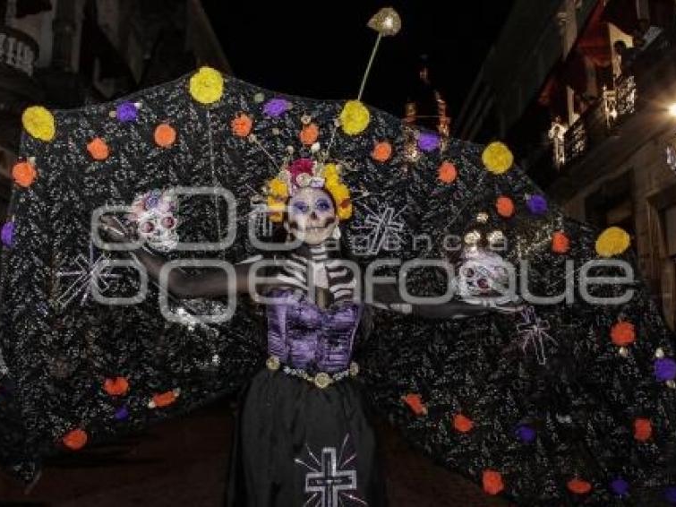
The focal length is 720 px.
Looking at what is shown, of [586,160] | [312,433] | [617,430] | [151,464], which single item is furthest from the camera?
[586,160]

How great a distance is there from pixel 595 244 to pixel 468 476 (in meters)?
1.55

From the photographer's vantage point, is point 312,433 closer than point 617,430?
Yes

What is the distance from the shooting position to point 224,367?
4.22 meters

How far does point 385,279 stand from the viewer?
4064 mm

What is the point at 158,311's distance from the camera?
416 centimetres

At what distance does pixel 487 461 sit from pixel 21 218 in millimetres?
2927

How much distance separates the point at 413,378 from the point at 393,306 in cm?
60

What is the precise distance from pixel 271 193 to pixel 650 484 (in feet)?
8.69

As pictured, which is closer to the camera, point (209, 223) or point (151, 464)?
point (209, 223)

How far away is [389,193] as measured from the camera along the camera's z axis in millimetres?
4275

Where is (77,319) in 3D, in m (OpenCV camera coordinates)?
(-1.43, 0.36, 3.96)

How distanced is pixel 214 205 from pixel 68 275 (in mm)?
883

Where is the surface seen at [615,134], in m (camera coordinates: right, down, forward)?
(6.54, -2.79, 16.89)

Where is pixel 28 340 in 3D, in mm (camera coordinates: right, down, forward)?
(-1601, 451, 3730)

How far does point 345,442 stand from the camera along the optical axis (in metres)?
3.43

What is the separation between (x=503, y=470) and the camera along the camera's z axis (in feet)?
13.8

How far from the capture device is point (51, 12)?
63.3 feet

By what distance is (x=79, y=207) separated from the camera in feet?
12.8

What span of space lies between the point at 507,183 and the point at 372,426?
1667mm

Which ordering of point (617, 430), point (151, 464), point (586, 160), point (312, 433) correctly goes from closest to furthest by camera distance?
point (312, 433), point (617, 430), point (151, 464), point (586, 160)

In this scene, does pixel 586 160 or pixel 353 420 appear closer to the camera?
pixel 353 420

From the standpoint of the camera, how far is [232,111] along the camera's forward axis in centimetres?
404
